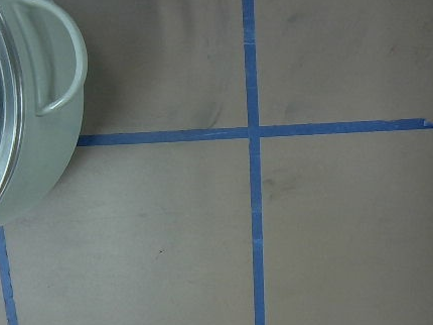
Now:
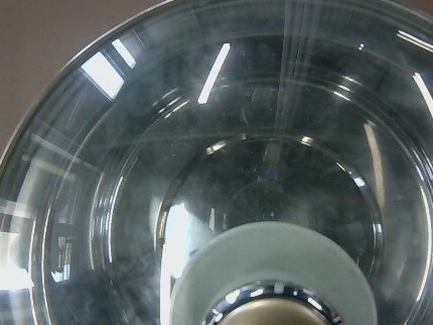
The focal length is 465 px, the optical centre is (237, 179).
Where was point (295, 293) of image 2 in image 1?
out of view
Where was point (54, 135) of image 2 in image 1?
out of view
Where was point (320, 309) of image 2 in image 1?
out of view
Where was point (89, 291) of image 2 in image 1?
out of view
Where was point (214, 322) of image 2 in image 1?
out of view
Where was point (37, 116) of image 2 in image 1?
out of view
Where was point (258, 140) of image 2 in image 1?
out of view
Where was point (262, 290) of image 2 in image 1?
out of view
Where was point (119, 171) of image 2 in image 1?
out of view
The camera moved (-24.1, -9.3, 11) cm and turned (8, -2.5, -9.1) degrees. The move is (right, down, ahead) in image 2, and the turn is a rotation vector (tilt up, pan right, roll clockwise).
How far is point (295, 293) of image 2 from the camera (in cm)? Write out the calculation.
Match in image 1: out of view, so can't triangulate
Depth ≈ 13.1 cm
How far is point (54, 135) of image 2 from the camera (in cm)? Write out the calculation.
Match in image 1: out of view, so can't triangulate
Depth ≈ 19.6 cm
